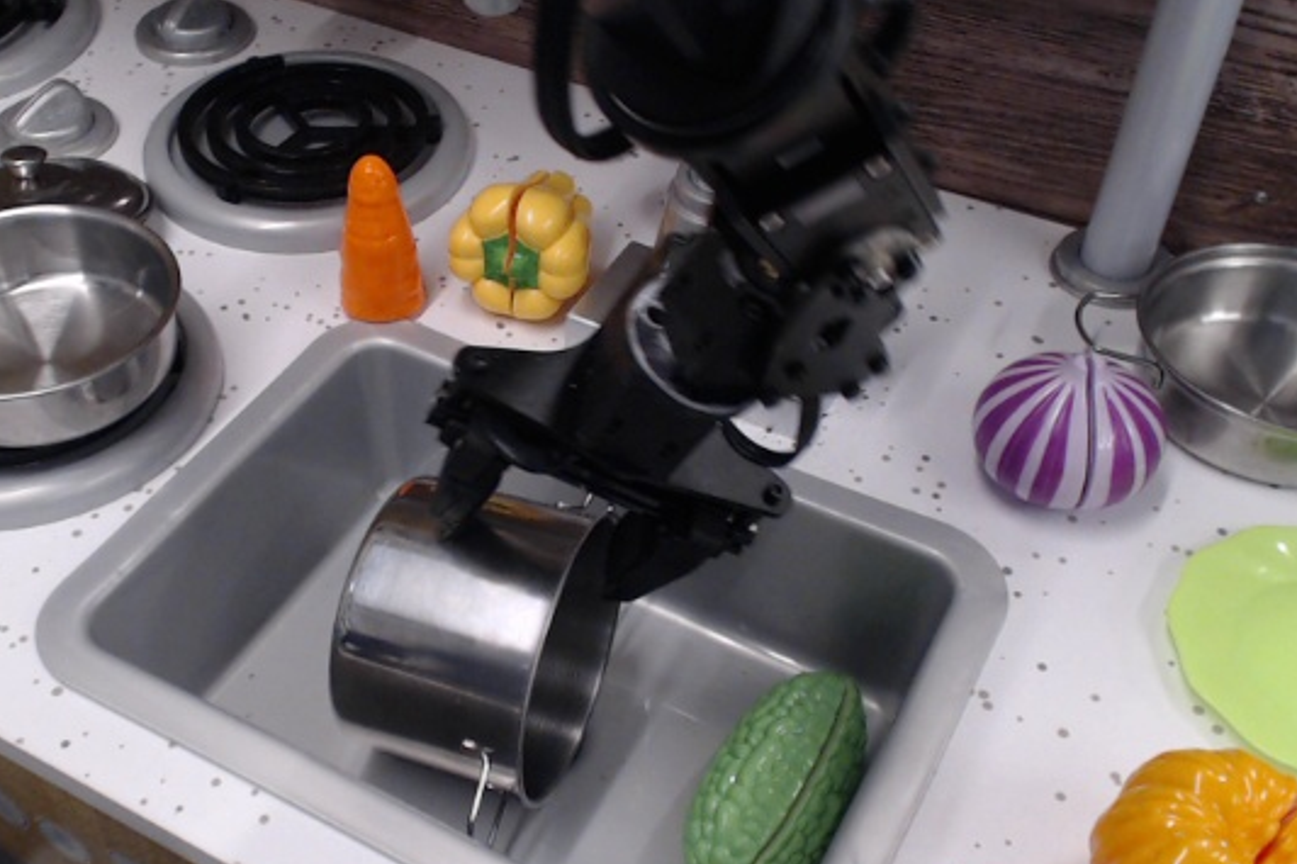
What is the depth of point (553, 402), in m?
0.400
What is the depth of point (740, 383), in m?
0.364
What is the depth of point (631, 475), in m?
0.400
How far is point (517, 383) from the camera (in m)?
0.399
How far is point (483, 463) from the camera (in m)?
0.407
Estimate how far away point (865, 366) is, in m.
0.357
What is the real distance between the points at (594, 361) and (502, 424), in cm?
3.1
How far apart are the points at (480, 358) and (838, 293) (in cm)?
11.4
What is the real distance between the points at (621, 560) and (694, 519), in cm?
4.2
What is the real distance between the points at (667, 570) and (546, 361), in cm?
7.4
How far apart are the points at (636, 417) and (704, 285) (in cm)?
4.6
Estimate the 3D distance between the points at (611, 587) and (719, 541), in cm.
4.7
